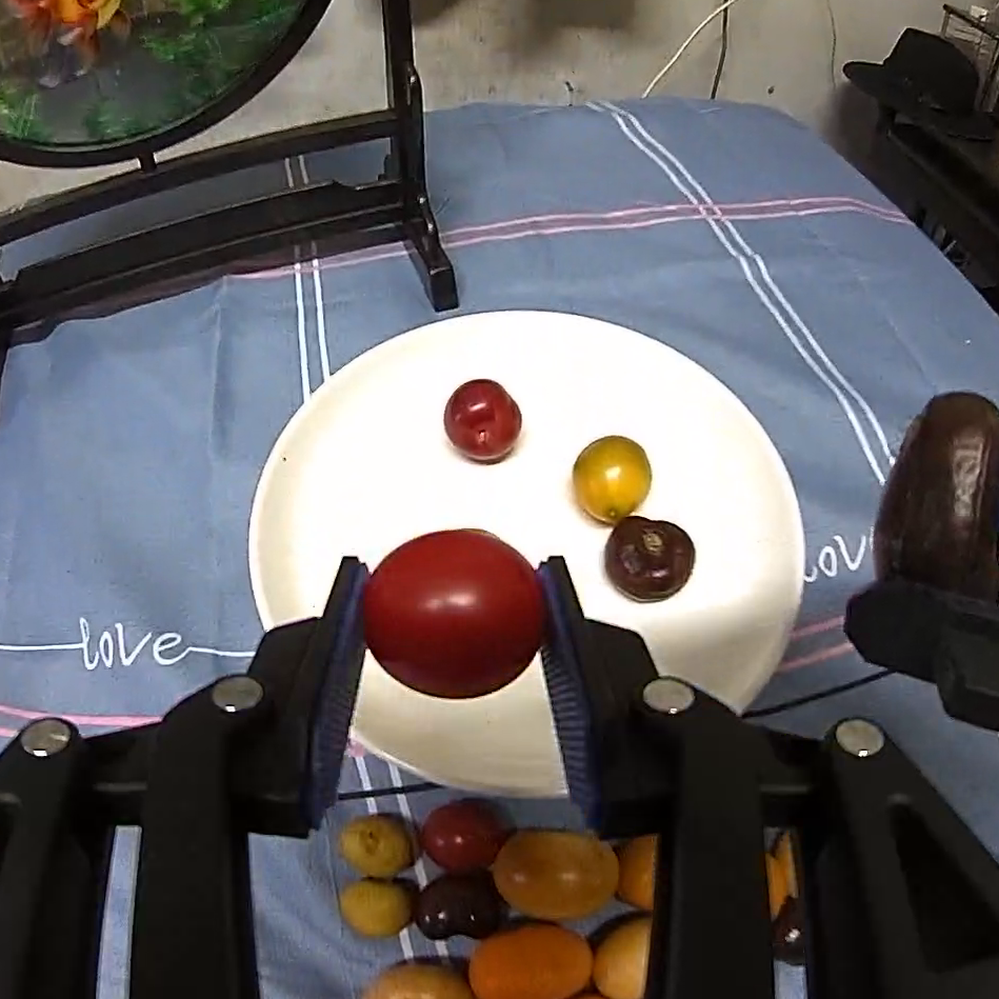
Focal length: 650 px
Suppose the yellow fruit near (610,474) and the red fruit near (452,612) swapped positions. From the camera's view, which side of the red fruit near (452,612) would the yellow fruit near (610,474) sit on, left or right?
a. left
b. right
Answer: a.
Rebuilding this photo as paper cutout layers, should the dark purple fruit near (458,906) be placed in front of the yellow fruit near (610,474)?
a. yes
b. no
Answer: a.
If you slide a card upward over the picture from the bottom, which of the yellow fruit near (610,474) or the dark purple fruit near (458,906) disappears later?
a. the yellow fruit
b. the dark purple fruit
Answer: a.
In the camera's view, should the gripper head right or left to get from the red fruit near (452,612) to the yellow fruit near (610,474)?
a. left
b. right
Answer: b.
